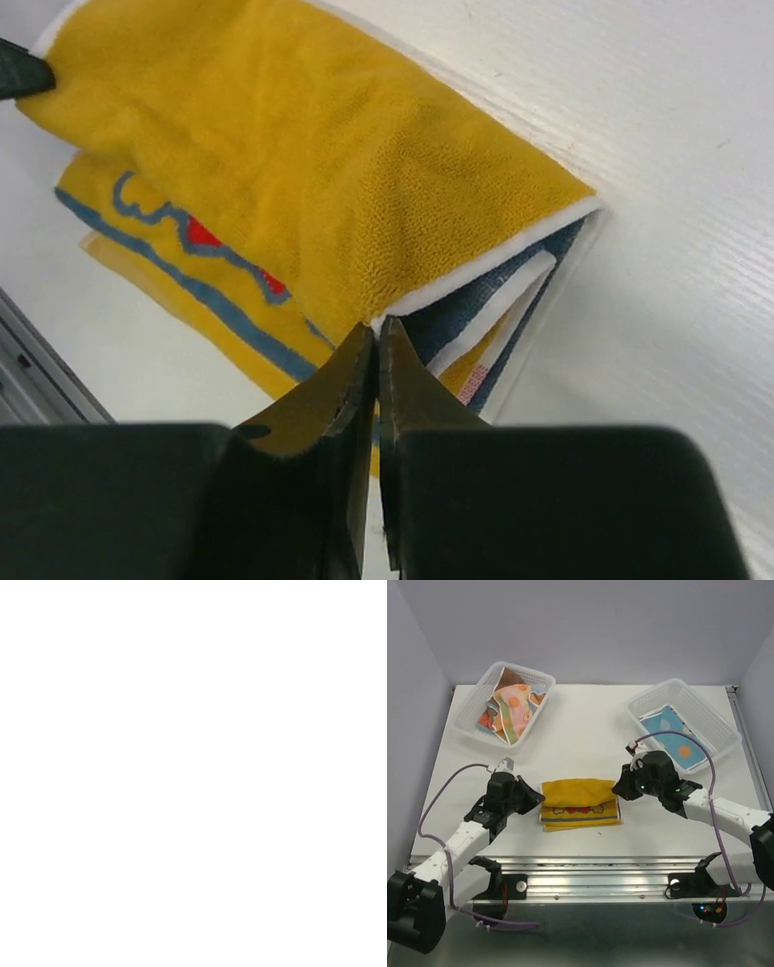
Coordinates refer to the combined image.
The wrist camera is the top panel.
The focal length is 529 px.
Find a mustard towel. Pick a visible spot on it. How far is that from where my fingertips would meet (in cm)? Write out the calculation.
Where the fingertips would meet: pixel (379, 332), depth: about 14.9 cm
Mustard towel: pixel (277, 140), depth: about 21.1 cm
Forward = object depth - fingertip depth = 21.1 - 14.9 = 6.2 cm
Right of the fingertips: about -4.3 cm
Down from the fingertips: about -6.9 cm
Total distance = sqrt(forward^2 + right^2 + down^2) = sqrt(6.2^2 + (-4.3)^2 + (-6.9)^2) = 10.2 cm
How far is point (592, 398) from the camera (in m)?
0.197
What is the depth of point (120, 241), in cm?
28.7
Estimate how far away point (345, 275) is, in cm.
16.2
